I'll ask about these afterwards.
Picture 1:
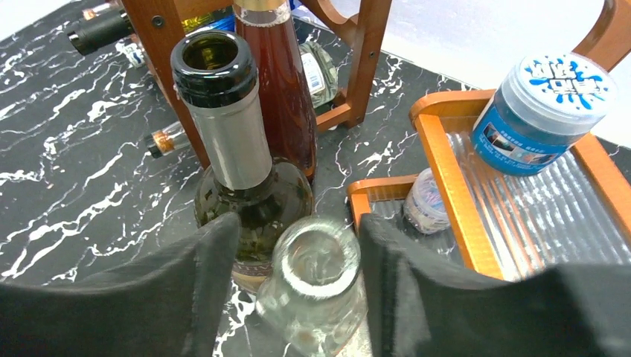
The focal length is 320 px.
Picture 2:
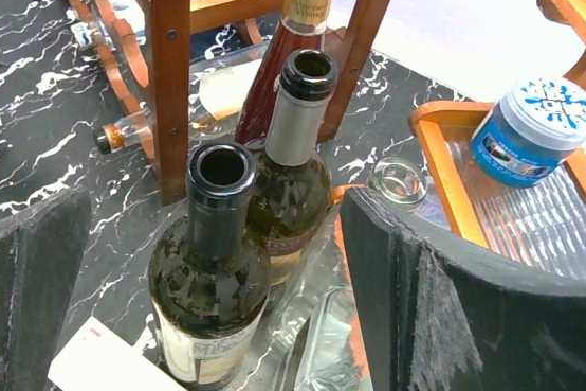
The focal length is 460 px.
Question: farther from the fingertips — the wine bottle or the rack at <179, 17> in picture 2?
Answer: the rack

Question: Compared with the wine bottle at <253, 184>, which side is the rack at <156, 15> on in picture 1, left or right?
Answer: left

